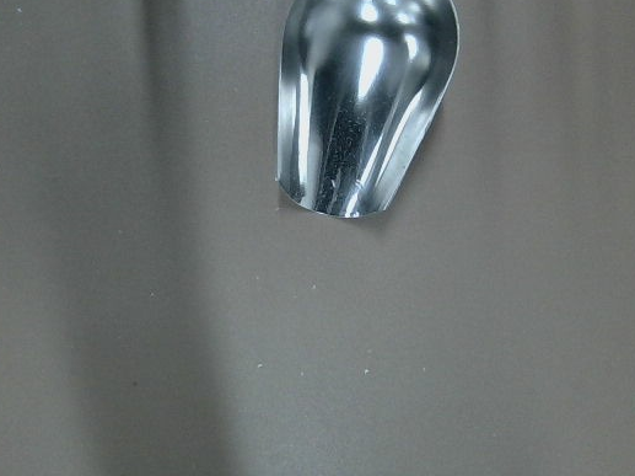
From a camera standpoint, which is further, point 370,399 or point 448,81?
point 370,399

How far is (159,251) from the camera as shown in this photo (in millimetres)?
347

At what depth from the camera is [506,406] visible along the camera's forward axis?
0.365 m

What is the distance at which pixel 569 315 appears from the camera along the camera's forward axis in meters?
0.364

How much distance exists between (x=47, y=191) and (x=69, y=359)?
0.105 metres

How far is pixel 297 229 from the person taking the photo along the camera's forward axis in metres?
0.351

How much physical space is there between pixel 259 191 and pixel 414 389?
0.158m

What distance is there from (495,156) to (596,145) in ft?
0.208

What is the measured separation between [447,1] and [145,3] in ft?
0.580

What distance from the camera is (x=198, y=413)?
1.163 ft

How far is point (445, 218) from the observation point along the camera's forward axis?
35.6 centimetres

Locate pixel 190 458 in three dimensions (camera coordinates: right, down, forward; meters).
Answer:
(-0.080, 0.139, 0.356)

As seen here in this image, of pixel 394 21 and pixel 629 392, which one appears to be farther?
pixel 629 392

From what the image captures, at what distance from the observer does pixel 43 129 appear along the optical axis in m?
0.339

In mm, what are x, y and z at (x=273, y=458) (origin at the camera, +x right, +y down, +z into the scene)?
(-28, 139, 359)

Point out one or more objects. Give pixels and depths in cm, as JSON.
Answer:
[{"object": "metal scoop", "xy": [366, 79], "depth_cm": 32.0}]

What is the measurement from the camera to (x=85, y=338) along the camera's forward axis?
34.8 cm

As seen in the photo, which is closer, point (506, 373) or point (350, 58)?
point (350, 58)
